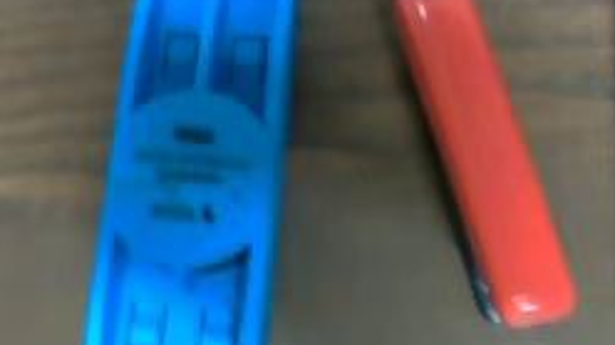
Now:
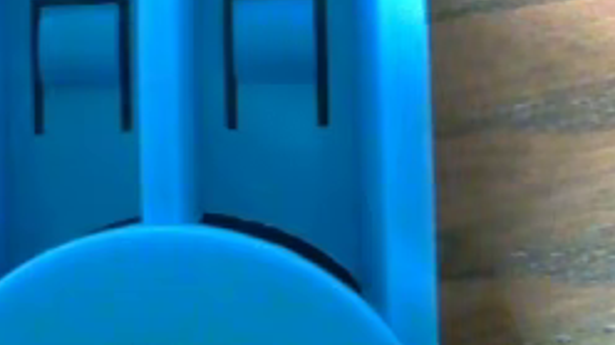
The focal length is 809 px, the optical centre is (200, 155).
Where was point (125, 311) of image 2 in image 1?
[184, 115]
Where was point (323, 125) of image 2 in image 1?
[256, 78]
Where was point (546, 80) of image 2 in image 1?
[348, 81]
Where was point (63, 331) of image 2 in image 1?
[165, 120]
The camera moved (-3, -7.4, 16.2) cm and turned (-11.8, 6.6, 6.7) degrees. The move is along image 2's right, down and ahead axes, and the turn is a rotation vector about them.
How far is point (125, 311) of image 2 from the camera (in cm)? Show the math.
Match in image 1: (184, 115)
Lens distortion: small
With the camera's turn undone = (184, 115) rotated by (11.8, -6.6, -6.7) degrees = (73, -49)
Parallax in y = -49 - 311 = -360 px
Pixels from centre = -49 - 155 = -204 px
Depth = (focal length · move down - pixels from centre · move ahead) / parallax = (809 · (-7.4) - (-204) · 16.2) / (-360) = (-5986.6 - (-3304.8)) / (-360) = -2681.8 / (-360) = 7.4 cm
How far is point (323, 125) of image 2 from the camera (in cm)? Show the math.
Match in image 1: (256, 78)
Lens distortion: small
With the camera's turn undone = (256, 78) rotated by (11.8, -6.6, -6.7) degrees = (143, -96)
Parallax in y = -96 - 125 = -221 px
Pixels from centre = -96 - 155 = -251 px
Depth = (focal length · move down - pixels from centre · move ahead) / parallax = (809 · (-7.4) - (-251) · 16.2) / (-221) = (-5986.6 - (-4066.2)) / (-221) = -1920.4 / (-221) = 8.7 cm
